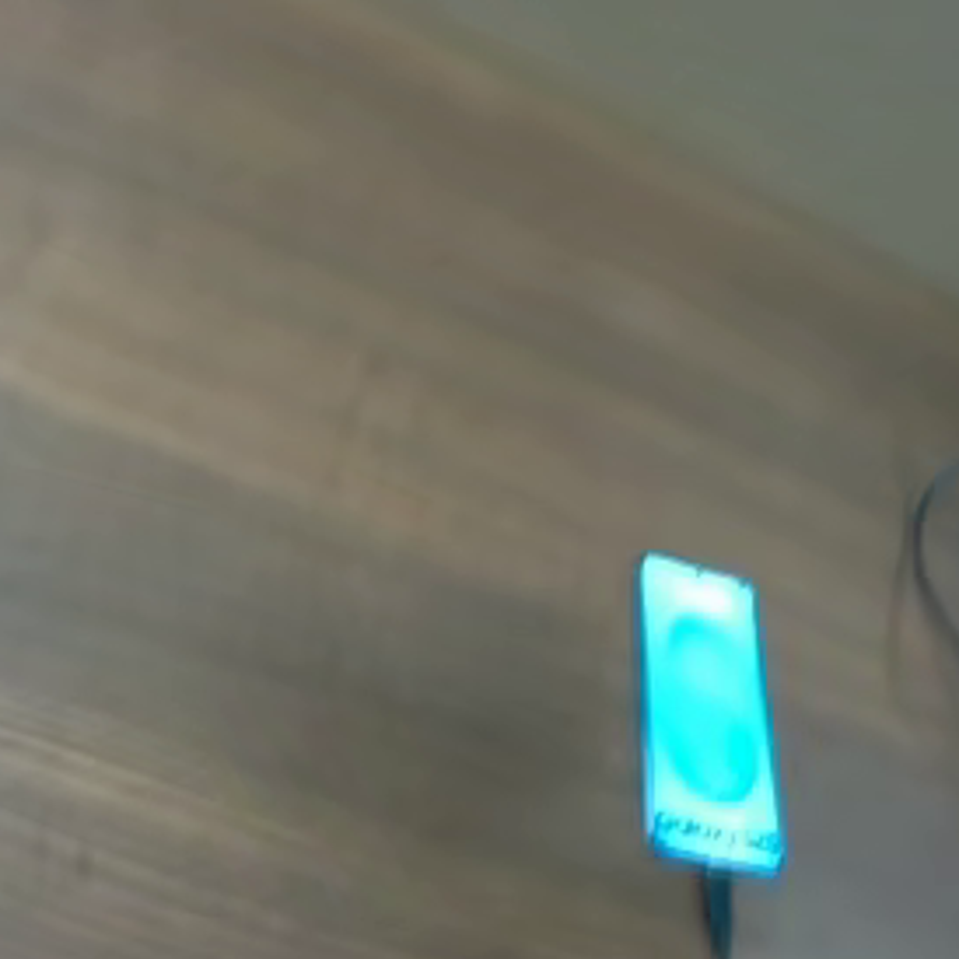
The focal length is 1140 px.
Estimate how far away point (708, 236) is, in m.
0.748
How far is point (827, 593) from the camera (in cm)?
61.7
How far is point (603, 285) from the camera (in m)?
0.674
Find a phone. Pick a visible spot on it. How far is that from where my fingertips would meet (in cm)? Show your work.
Where the fingertips would meet: pixel (422, 827), depth ≈ 9.5 cm
Phone: pixel (705, 719), depth ≈ 53.1 cm
Ahead = object depth - fingertip depth = 53.1 - 9.5 = 43.6 cm
Right of the fingertips ≈ 12.8 cm
Down from the fingertips ≈ 10.4 cm
Total distance = √(ahead² + right² + down²) = √(43.6² + 12.8² + 10.4²) = 46.6 cm
